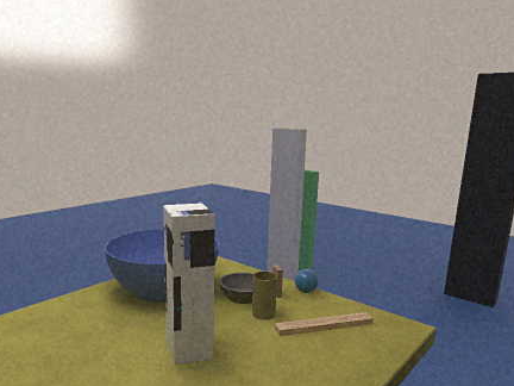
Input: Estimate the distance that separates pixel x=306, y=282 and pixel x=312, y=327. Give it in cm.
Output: 12.7 cm.
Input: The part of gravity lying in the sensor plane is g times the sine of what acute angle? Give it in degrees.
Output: 79°.
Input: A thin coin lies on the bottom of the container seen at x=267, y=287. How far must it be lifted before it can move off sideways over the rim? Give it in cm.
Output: 5.9 cm.
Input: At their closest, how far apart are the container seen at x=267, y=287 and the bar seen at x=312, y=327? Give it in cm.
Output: 3.0 cm.
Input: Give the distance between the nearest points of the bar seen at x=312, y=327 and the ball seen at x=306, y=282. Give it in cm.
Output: 9.4 cm.
